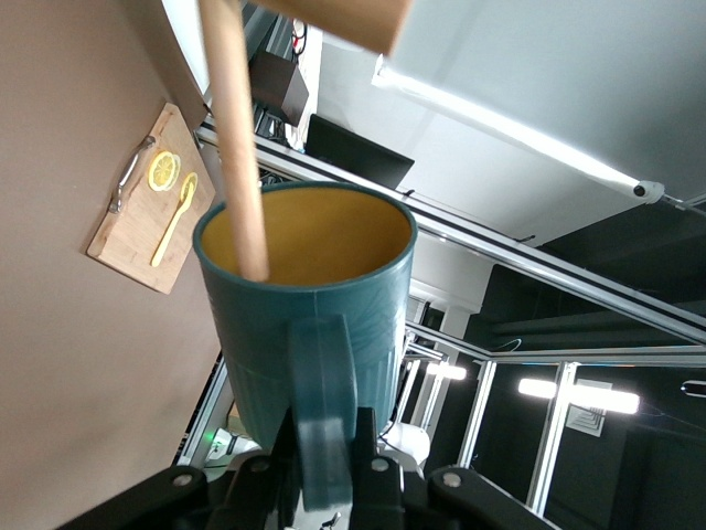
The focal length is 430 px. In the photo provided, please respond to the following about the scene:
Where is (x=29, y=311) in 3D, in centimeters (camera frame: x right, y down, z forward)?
(-36.8, 4.8, 47.7)

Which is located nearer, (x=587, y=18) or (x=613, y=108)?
(x=587, y=18)

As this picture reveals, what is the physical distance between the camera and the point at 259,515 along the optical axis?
0.090 m

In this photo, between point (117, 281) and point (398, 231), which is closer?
point (398, 231)

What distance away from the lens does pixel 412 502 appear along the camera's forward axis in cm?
10.8

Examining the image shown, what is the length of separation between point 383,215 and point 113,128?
1.513ft

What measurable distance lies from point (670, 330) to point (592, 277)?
201 mm

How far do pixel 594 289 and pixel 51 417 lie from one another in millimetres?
925

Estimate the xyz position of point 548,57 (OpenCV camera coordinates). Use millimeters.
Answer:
(1094, -1203, 2412)

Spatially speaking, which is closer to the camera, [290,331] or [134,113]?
[290,331]

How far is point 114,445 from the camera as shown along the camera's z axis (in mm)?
942

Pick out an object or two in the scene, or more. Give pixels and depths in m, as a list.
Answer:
- rack peg [237,144]: 0.113 m
- cutting board [150,215]: 0.647 m
- cup [314,320]: 0.127 m

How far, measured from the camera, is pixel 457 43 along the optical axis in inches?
101.15

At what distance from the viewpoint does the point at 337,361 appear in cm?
11.9

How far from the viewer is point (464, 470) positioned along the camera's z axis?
0.112 metres

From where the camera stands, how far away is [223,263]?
0.522 feet

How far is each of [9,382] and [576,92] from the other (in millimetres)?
2943

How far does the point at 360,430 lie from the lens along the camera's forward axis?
0.462 ft
